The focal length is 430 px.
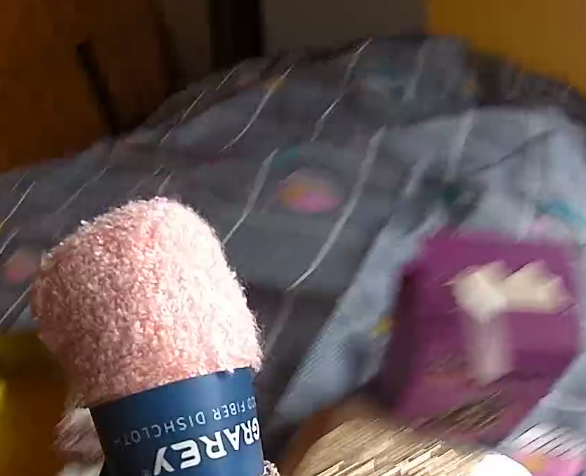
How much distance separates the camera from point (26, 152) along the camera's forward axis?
36.57 inches

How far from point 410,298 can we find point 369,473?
0.306 feet

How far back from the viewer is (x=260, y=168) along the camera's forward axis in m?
0.498

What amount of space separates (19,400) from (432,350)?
0.353m

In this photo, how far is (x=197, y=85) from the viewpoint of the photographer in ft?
2.786

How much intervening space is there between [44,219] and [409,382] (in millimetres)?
544

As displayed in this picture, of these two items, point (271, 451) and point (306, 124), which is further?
point (306, 124)

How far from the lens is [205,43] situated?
129.5 centimetres

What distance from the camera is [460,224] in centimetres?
43.5

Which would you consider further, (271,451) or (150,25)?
(150,25)

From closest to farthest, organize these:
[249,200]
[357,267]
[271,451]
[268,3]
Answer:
[271,451], [357,267], [249,200], [268,3]

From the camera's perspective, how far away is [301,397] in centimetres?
28.3

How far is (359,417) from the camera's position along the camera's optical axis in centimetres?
18.3

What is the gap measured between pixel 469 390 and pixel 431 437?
56 millimetres

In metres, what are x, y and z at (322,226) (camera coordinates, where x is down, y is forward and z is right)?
(-0.012, 0.453, 0.031)

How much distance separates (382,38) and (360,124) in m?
0.324

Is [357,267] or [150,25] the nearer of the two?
[357,267]

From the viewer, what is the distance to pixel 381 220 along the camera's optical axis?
455 millimetres

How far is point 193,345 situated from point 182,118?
0.717 m

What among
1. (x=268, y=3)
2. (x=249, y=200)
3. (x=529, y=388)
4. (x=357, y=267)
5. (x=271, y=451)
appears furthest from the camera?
(x=268, y=3)

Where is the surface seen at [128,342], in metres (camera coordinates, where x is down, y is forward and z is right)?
(0.022, 0.085, -0.035)

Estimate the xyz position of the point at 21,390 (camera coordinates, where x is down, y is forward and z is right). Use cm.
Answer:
(13.4, 32.6, -25.3)

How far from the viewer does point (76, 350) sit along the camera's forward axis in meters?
0.086
